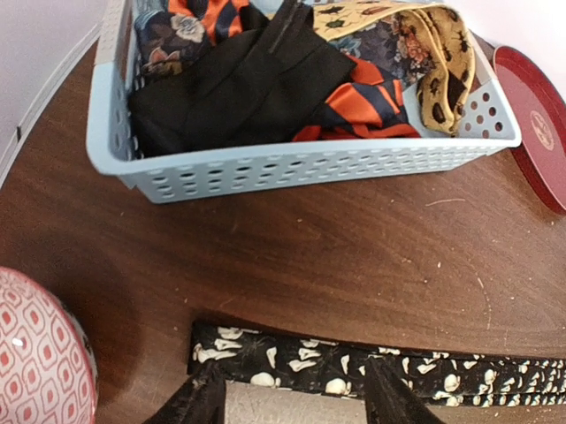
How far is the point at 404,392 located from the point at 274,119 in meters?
0.147

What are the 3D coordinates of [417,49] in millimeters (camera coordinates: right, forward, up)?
(121, 236, 164)

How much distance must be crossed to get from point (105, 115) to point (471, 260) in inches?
11.97

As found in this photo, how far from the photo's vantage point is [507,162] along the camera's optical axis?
0.983 feet

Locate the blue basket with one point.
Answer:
[309, 162]

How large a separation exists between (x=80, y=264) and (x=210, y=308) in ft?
0.314

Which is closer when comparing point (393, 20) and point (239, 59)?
point (239, 59)

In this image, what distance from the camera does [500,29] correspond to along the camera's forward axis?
0.358 meters

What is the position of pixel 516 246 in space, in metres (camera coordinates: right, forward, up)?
(0.256, 0.273, -0.029)

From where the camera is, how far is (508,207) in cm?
28.2

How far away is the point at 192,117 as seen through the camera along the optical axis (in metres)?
0.147

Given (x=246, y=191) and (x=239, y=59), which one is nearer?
(x=239, y=59)

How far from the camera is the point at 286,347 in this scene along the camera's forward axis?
0.592 feet

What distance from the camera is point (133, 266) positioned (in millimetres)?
176

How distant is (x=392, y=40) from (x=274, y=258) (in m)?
0.205

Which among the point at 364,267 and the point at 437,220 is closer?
the point at 364,267

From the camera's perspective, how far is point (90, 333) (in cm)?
15.8

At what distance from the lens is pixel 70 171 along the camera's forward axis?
6.92 inches
